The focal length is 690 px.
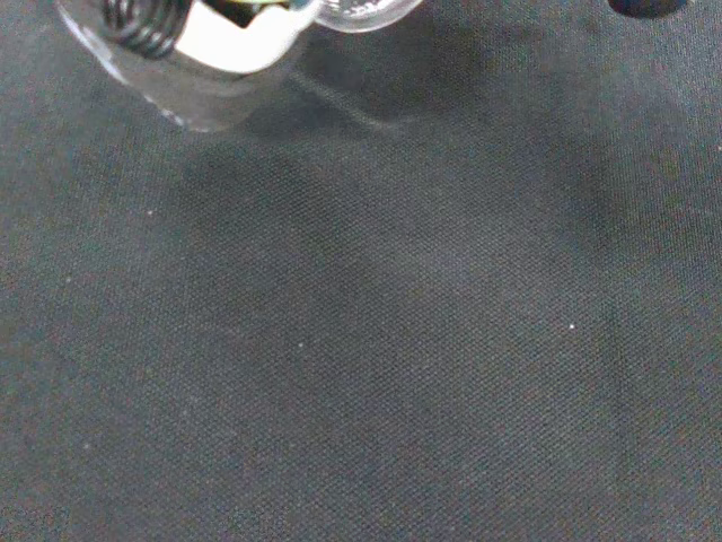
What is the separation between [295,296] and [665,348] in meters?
0.074

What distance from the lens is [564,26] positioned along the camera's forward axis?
164mm

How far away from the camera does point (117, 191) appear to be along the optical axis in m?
0.134

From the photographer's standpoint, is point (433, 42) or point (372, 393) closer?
point (372, 393)

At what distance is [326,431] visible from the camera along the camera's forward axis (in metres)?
0.123

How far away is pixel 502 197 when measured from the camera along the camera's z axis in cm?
14.5

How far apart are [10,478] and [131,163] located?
0.061 metres

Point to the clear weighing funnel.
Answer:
(196, 84)

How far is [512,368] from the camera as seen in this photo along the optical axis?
0.132m

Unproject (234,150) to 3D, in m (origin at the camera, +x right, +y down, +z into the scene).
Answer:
(-0.026, -0.025, 0.140)

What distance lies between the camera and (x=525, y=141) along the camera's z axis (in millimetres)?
151

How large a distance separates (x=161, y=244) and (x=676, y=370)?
0.103 metres

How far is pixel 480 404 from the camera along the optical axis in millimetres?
129

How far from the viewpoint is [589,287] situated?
14.0 cm

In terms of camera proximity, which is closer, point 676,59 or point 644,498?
point 644,498

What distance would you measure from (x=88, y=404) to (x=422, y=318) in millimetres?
62

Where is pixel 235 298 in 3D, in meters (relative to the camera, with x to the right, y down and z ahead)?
(-0.024, 0.005, 0.129)
